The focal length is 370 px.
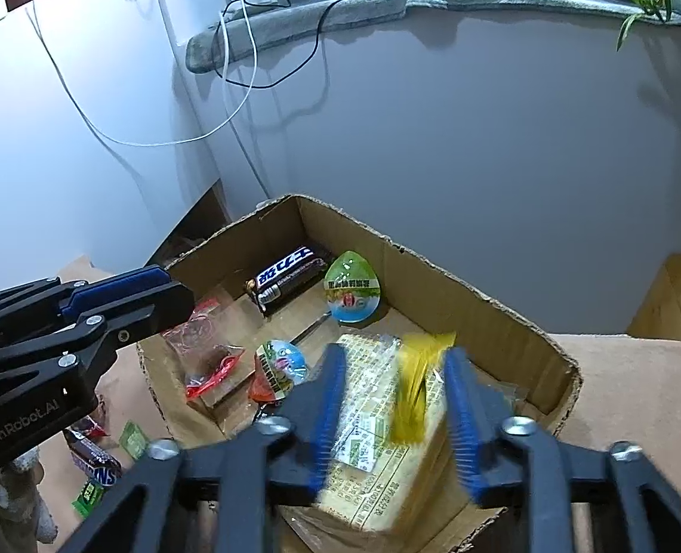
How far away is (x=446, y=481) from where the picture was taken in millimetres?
175

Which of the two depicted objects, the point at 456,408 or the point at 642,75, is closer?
the point at 456,408

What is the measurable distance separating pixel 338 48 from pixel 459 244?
0.425 m

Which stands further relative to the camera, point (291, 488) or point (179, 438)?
point (179, 438)

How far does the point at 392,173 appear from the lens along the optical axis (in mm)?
624

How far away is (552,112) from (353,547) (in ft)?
1.865

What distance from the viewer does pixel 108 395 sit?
272 mm

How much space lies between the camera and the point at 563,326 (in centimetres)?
74.3

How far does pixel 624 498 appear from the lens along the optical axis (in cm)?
4.6

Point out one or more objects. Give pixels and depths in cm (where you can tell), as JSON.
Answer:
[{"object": "open cardboard box", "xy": [449, 280], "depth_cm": 20.4}, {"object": "large cracker pack", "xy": [378, 453], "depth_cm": 16.5}, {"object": "peach cloth", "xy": [658, 394], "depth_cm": 16.7}, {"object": "green jelly cup", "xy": [354, 292], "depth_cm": 26.1}, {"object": "blurred yellow packet", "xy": [419, 388]}, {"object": "dark chocolate bar", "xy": [285, 277], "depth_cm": 28.7}]

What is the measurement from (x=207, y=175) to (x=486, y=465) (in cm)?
79.8

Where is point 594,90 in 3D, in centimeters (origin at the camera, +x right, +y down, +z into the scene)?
(35.6, -26.9, 38.4)

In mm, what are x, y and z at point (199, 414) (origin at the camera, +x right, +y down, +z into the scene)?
(-95, 91, 219)

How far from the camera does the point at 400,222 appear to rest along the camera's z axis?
695 millimetres

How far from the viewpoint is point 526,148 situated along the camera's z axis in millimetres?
497

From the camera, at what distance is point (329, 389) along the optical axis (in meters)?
0.097

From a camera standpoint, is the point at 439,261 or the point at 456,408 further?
the point at 439,261

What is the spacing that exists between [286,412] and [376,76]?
0.542 meters
